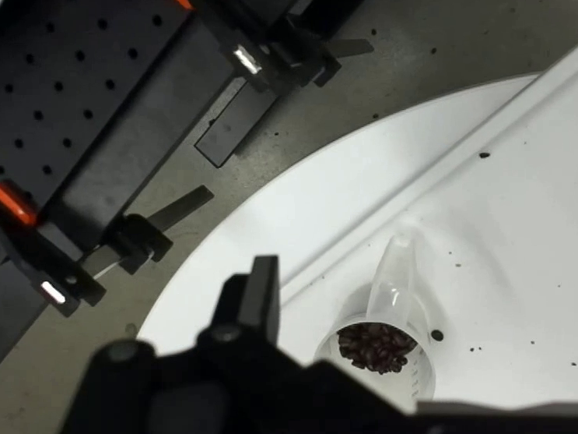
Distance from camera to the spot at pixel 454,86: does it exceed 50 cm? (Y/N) Y
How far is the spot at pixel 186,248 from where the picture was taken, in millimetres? 1320 mm
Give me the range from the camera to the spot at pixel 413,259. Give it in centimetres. 39.1 cm
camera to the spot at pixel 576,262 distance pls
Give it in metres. 0.409 m
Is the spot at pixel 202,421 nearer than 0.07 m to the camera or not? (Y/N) N
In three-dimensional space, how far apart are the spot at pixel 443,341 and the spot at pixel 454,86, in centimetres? 73.0 cm
